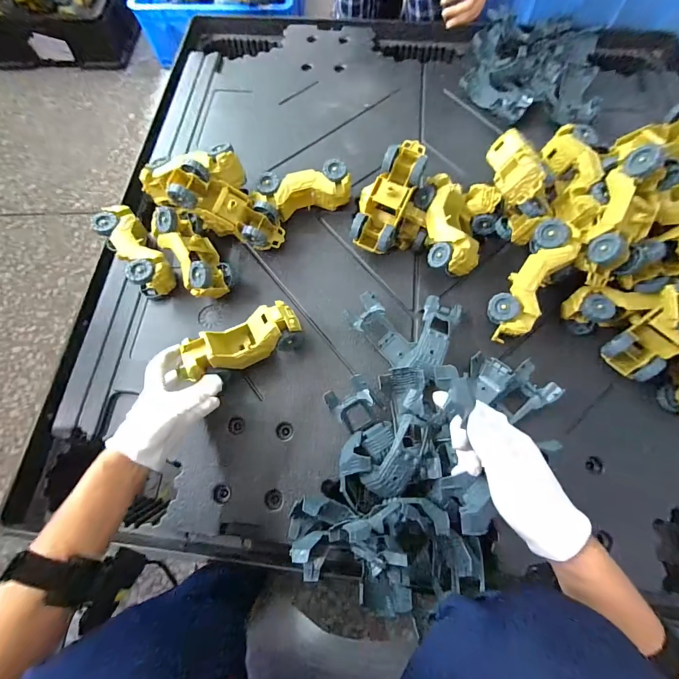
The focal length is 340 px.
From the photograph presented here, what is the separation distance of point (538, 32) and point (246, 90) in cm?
58.8

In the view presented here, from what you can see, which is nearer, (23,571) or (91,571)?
(23,571)

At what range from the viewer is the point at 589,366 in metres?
0.487

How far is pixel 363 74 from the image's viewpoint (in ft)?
2.255

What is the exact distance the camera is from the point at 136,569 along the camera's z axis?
14.26 inches

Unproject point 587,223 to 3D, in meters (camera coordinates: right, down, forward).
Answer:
(0.338, -0.158, 0.458)

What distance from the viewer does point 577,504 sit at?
439mm

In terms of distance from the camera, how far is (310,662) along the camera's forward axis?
405mm

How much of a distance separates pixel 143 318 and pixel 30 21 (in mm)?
923

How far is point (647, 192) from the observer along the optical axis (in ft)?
1.421

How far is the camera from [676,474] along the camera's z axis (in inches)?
16.96

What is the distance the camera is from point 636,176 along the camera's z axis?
41.8 cm

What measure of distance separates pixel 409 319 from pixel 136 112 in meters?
0.886

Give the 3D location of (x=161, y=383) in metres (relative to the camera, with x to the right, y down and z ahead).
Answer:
(-0.222, 0.055, 0.418)

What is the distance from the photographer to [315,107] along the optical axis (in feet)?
2.187

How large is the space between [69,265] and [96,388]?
398 mm

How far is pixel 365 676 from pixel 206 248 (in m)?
0.609

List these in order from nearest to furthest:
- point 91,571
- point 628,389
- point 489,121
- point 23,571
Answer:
1. point 23,571
2. point 91,571
3. point 628,389
4. point 489,121

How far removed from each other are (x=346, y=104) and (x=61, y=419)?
0.739 metres

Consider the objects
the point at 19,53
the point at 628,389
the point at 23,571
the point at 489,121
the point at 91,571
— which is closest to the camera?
the point at 23,571

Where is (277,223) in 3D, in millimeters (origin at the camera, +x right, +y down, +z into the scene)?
(-100, -189, 546)

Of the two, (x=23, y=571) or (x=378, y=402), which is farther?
(x=378, y=402)

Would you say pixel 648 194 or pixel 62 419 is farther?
pixel 62 419
